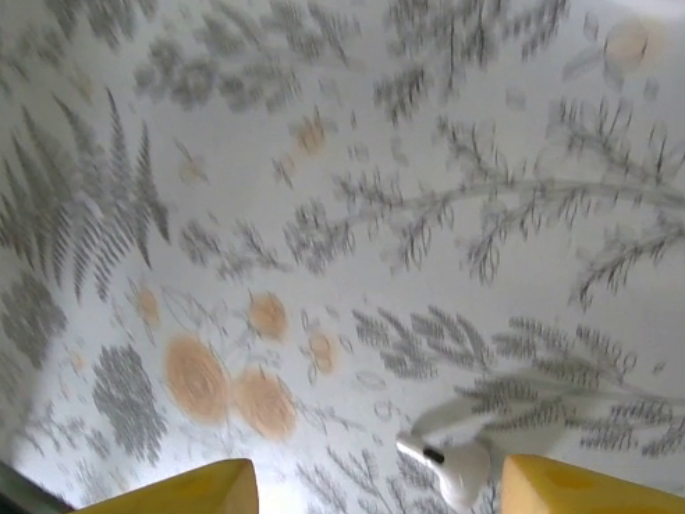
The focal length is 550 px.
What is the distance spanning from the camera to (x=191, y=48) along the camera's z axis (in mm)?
207

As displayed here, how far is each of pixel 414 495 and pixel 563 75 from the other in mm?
139

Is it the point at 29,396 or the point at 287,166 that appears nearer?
the point at 287,166

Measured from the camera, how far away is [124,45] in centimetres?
22.9

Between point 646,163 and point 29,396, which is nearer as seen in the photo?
point 646,163

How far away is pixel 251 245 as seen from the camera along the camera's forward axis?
0.21 metres

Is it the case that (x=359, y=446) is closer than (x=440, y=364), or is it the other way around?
(x=440, y=364)

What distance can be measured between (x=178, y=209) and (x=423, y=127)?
4.54 inches

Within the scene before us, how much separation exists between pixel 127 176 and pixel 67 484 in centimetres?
20.8

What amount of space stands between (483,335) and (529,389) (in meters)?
0.02

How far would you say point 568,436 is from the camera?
0.15 meters

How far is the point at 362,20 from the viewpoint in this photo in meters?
0.16

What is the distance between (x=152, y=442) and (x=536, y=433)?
19.5 cm

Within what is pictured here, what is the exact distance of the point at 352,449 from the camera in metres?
0.20

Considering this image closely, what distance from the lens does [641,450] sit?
0.448 feet

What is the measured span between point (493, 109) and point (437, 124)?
1.7 centimetres

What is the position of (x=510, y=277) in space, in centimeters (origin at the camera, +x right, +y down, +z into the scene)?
(4.7, 0.6, 15.0)

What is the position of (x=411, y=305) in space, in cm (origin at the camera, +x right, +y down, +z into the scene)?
(2.2, 1.5, 17.0)

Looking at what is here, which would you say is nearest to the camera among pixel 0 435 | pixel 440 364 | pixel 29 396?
pixel 440 364

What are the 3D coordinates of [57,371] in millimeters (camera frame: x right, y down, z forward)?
(-161, 65, 312)

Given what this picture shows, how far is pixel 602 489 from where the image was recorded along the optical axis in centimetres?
7.2

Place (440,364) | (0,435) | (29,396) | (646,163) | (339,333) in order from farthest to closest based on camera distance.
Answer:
(0,435)
(29,396)
(339,333)
(440,364)
(646,163)

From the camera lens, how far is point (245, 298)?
213 millimetres
